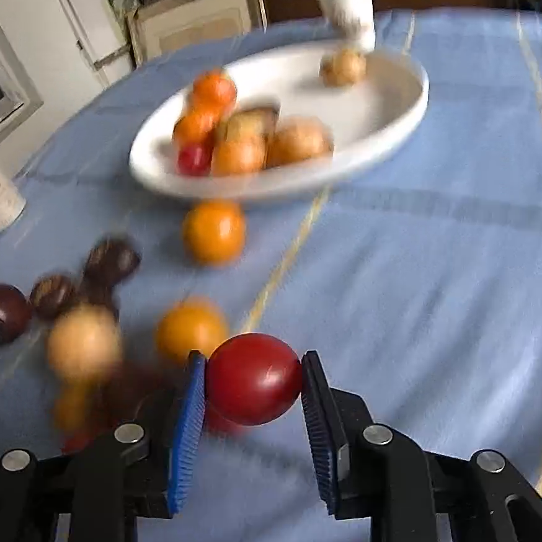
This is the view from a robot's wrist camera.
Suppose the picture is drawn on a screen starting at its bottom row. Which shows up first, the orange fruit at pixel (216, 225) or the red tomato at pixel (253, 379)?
the red tomato

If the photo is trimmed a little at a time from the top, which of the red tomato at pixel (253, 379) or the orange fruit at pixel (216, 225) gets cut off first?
the orange fruit

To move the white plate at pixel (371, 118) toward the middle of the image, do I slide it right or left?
left

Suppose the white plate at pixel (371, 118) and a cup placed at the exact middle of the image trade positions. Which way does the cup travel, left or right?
right

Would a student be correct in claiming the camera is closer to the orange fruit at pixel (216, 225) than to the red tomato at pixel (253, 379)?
no

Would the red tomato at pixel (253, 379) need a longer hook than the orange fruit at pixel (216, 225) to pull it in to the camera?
no

